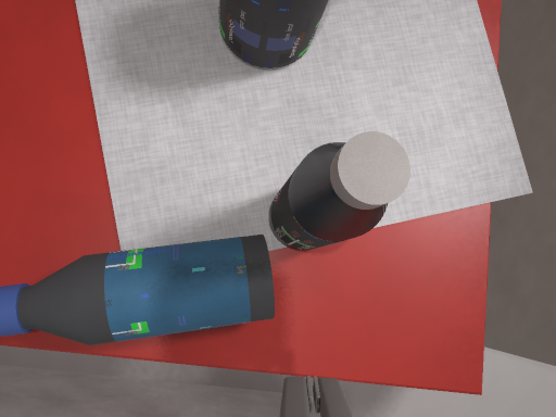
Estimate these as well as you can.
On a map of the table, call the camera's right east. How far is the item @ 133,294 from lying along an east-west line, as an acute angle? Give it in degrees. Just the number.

7

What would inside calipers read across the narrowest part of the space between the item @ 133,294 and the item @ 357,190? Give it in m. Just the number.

0.01

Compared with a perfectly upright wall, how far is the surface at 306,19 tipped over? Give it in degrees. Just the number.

0

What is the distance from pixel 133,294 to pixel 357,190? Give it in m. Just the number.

0.15

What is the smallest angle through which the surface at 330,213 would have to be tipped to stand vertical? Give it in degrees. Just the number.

20

